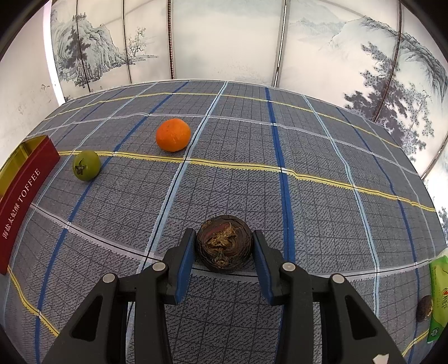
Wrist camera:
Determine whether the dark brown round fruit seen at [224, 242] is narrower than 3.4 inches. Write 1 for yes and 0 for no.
1
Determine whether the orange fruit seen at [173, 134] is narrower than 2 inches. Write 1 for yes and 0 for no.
1
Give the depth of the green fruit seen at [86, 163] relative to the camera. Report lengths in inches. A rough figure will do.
approximately 6 inches
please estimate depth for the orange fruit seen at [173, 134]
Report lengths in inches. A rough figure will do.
approximately 7 inches
